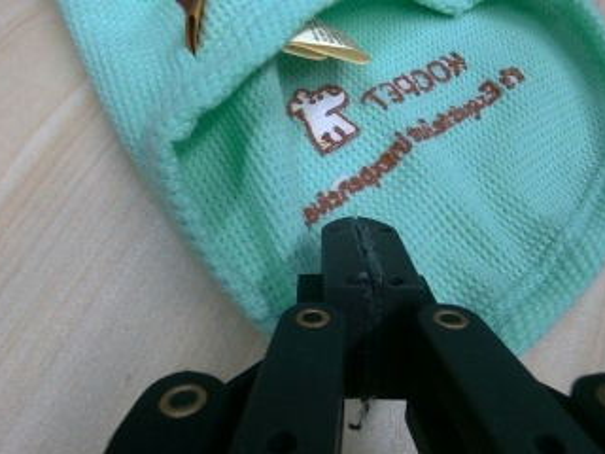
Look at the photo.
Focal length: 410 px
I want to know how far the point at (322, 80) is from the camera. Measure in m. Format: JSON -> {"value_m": 0.136}
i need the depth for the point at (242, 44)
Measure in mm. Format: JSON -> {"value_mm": 100}
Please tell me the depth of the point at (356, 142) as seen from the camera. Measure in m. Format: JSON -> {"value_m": 0.129}
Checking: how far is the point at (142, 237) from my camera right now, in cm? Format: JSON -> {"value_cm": 11.3}
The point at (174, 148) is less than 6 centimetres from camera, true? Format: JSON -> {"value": false}
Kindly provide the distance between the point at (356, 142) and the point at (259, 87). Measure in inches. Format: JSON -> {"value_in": 1.6}
